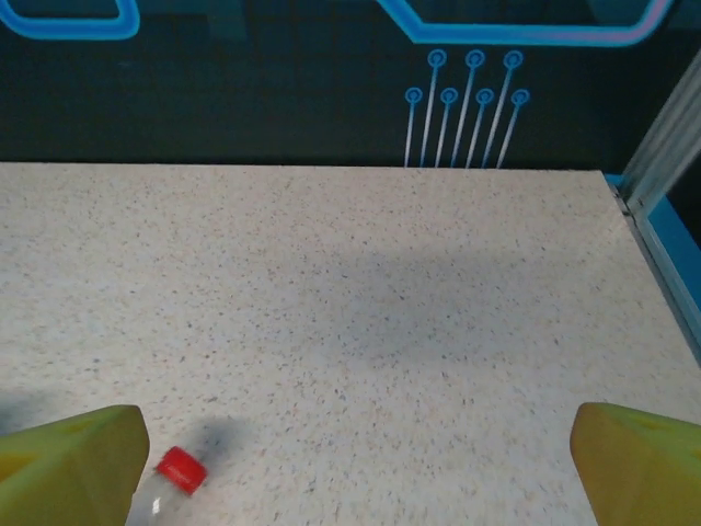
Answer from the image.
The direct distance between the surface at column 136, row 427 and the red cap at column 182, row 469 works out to 20.2 centimetres.
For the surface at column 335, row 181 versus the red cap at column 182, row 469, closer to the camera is the red cap at column 182, row 469.
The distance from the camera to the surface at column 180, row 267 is 40.6 centimetres.
